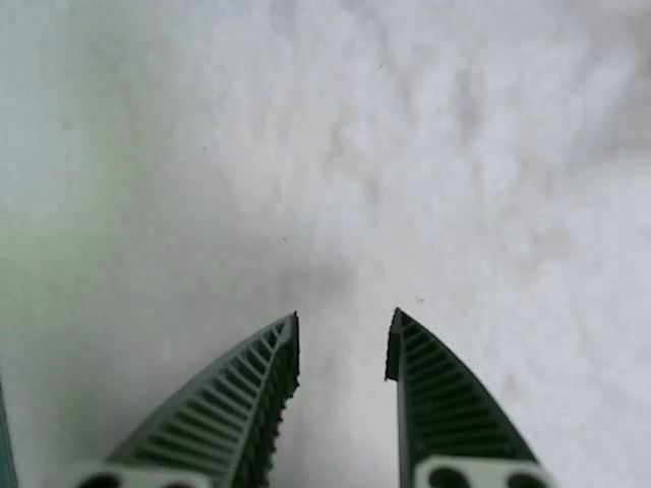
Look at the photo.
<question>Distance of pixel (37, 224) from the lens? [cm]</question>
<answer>17.3 centimetres</answer>
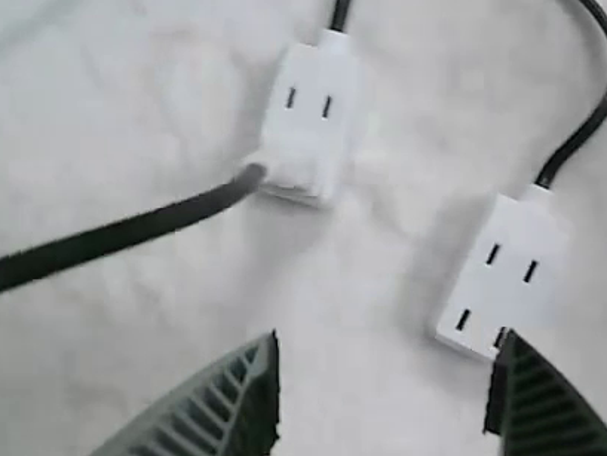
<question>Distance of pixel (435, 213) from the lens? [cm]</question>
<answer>22.2 centimetres</answer>
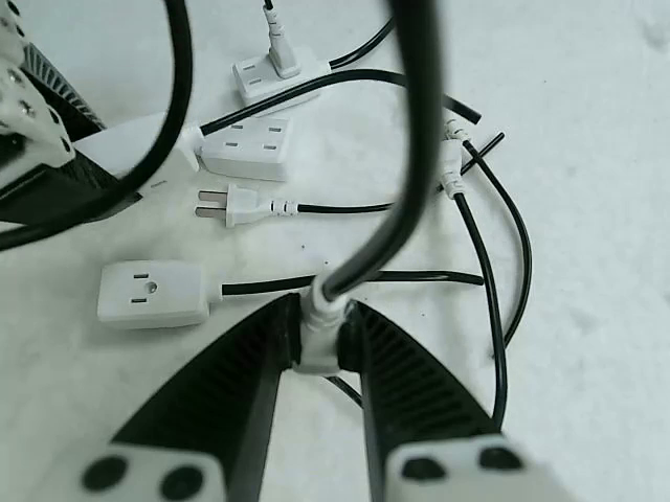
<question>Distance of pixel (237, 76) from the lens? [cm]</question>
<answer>27.6 centimetres</answer>
